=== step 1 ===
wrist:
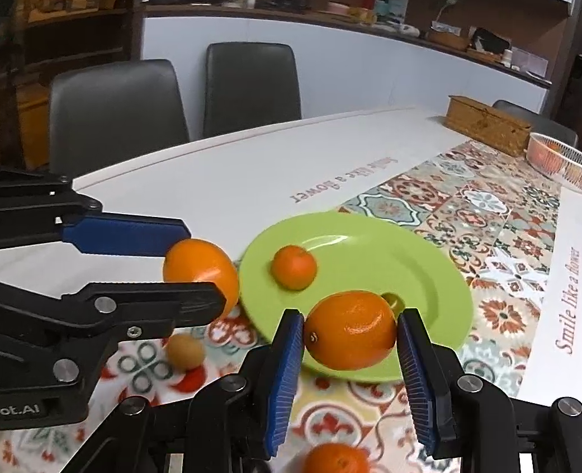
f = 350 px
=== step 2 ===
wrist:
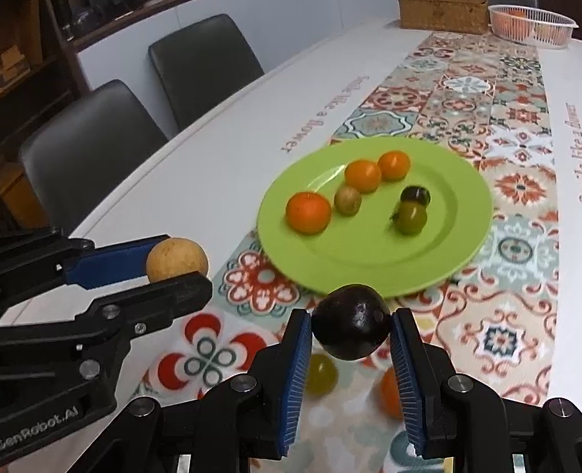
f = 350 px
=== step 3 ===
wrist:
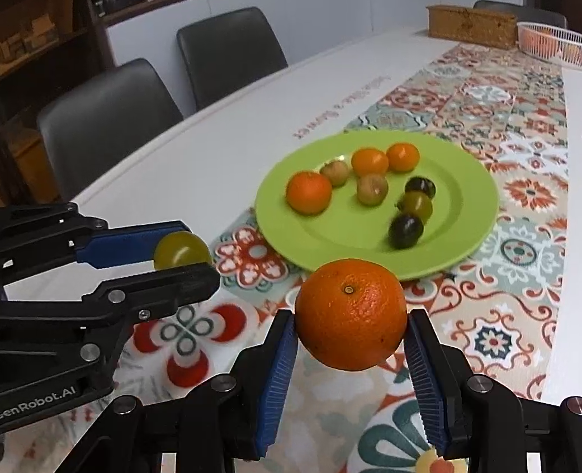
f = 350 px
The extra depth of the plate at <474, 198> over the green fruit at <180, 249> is 12.4 centimetres.
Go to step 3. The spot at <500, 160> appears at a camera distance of 32.9 centimetres.
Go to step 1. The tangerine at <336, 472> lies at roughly 15.6 centimetres from the camera.
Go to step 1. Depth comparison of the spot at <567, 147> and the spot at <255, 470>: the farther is the spot at <567, 147>.
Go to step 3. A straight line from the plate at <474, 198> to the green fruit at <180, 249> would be 24.5 centimetres long.
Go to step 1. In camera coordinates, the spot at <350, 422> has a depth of 21.4 centimetres.
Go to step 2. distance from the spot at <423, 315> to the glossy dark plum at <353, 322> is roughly 14.8 centimetres
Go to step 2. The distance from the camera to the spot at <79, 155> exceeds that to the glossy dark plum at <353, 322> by 63.3 centimetres.
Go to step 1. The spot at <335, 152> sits 61.4 centimetres from the camera.
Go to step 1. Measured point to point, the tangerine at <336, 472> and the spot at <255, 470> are 4.6 centimetres apart.
